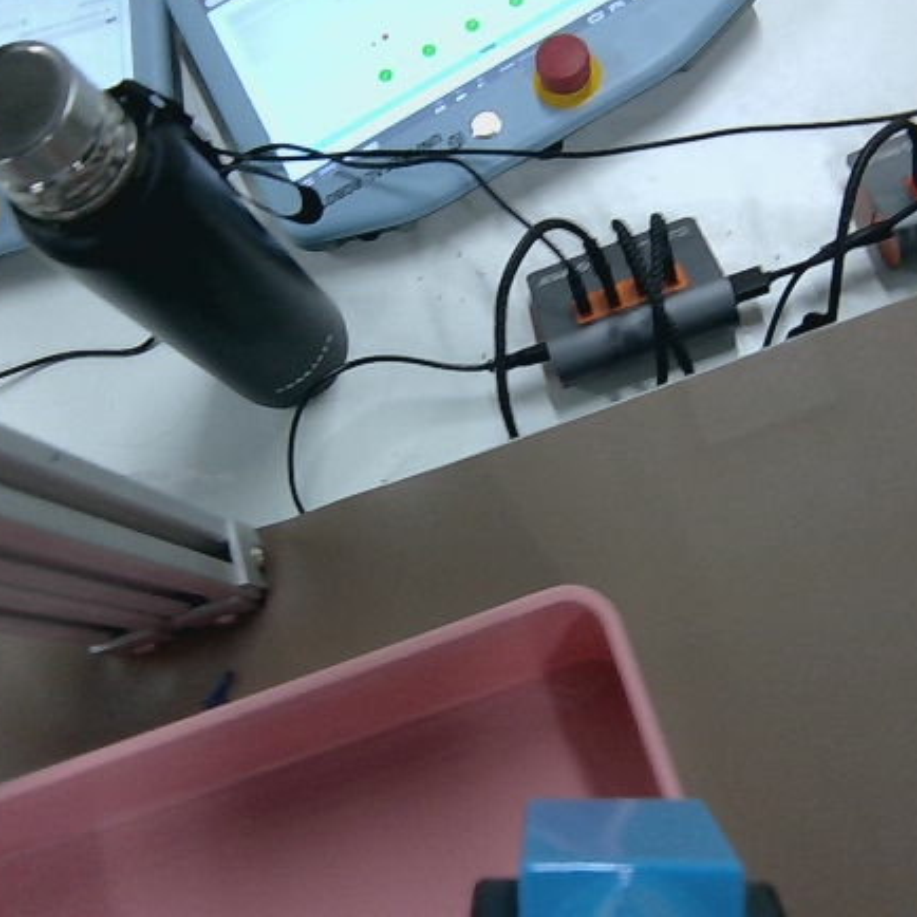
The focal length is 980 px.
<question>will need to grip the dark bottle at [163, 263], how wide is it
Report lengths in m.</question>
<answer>It's about 0.07 meters across.</answer>
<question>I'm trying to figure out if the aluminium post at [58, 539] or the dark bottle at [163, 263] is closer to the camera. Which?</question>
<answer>The aluminium post, by the look of it.</answer>
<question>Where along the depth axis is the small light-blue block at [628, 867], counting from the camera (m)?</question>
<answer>Around 0.15 meters.</answer>
